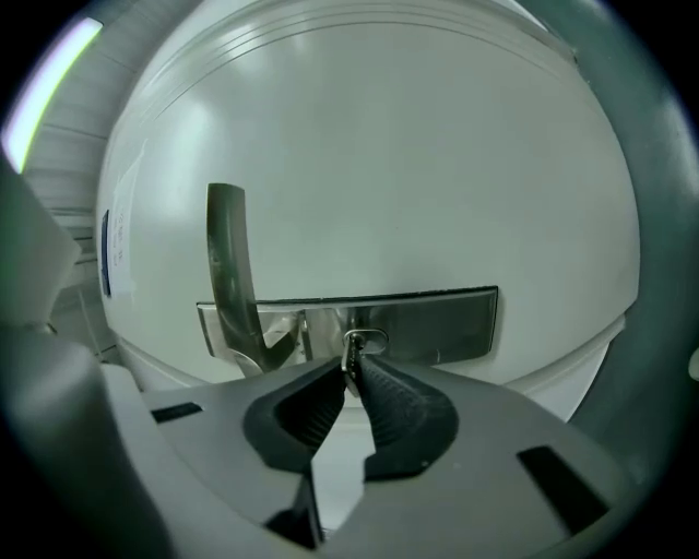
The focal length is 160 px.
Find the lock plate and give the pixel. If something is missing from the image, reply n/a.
[436, 324]

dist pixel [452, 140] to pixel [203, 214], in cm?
26.1

